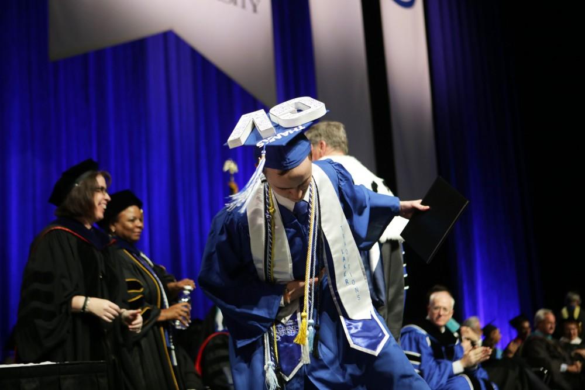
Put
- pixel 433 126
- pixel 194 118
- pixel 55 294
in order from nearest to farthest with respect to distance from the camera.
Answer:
pixel 55 294 < pixel 194 118 < pixel 433 126

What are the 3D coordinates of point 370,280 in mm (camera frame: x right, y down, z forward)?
(397, 437, 3658)

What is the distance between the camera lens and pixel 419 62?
8.22m

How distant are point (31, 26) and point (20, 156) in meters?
1.18

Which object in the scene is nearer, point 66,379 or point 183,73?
point 66,379

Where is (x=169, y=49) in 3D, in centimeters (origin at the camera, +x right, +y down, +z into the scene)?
(-120, -142, 704)

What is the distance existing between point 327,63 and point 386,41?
95cm

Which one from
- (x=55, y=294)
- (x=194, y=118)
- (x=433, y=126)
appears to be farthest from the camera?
(x=433, y=126)

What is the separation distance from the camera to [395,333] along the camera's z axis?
388 centimetres

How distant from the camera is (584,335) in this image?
8.59 m

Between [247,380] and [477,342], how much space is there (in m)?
3.97

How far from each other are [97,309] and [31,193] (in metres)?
2.68

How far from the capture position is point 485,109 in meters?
9.65

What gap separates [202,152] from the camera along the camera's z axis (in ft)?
23.2

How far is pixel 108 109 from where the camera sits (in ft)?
21.7

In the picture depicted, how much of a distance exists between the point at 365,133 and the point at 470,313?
3.10 m

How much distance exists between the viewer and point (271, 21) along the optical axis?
698cm

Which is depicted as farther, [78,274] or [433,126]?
[433,126]

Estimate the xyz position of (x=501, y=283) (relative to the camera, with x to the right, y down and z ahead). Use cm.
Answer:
(280, 119, 966)

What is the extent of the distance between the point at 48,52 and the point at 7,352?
2.48 meters

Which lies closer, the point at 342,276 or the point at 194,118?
the point at 342,276

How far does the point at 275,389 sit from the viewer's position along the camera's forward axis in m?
2.49

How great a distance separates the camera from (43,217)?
602cm
